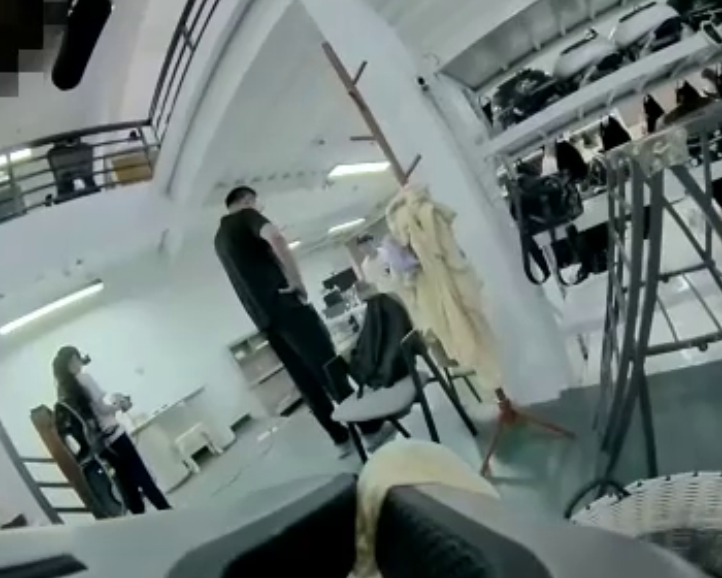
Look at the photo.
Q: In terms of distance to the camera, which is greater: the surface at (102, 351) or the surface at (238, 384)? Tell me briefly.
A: The surface at (238, 384) lies farther out.
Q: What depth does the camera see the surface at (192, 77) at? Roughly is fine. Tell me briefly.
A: That's 1.8m.
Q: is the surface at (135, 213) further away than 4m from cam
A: No
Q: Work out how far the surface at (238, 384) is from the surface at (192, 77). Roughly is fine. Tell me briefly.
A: Roughly 3.4m.
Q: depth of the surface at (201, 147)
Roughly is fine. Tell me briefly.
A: Looks like 2.2m.
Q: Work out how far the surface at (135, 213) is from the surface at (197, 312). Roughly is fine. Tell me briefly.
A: My estimate is 1.5m.
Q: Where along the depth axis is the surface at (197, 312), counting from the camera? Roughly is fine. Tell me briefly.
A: Its depth is about 3.8m.
